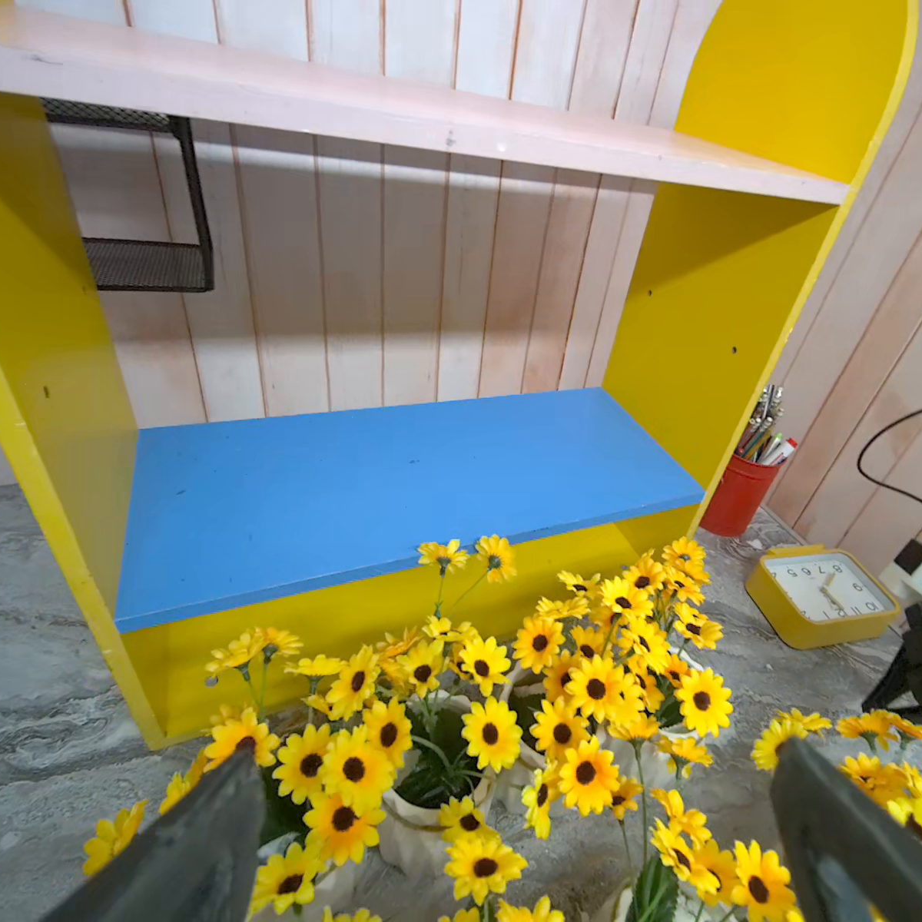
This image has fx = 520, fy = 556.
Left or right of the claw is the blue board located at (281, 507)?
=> Left.
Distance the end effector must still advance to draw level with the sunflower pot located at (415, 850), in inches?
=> 5.1 in.
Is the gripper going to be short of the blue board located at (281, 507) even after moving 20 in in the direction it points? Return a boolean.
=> False
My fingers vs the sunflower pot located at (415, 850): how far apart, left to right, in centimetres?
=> Left: 6.5 cm.
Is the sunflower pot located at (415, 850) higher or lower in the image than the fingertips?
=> Lower.
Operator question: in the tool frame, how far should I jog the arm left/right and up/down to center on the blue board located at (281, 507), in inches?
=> Left: 7.1 in, down: 4.4 in.
